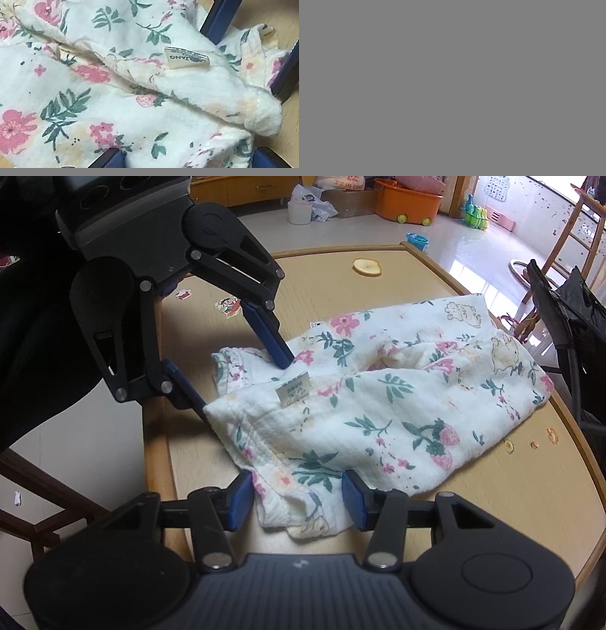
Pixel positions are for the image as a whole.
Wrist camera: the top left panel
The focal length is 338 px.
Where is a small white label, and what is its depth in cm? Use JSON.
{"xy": [186, 59], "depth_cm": 15.8}
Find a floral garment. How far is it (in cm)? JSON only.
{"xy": [87, 74], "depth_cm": 17.4}
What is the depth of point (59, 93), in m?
0.162
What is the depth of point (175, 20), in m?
0.195
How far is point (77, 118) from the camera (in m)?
0.153
